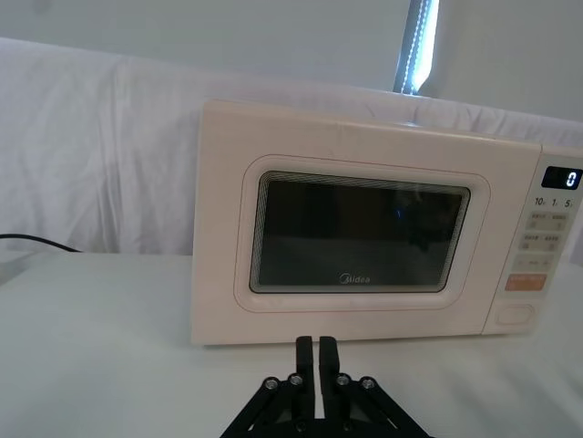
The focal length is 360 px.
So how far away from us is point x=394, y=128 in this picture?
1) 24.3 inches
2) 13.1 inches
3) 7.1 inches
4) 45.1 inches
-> 2)
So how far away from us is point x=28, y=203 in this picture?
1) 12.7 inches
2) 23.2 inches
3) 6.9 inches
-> 2)
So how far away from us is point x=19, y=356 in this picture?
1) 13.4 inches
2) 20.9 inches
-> 1)
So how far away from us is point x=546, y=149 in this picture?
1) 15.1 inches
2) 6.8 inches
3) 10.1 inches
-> 1)
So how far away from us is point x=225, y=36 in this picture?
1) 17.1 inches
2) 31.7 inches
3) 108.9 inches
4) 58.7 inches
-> 2)
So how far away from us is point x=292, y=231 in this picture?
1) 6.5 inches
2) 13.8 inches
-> 2)
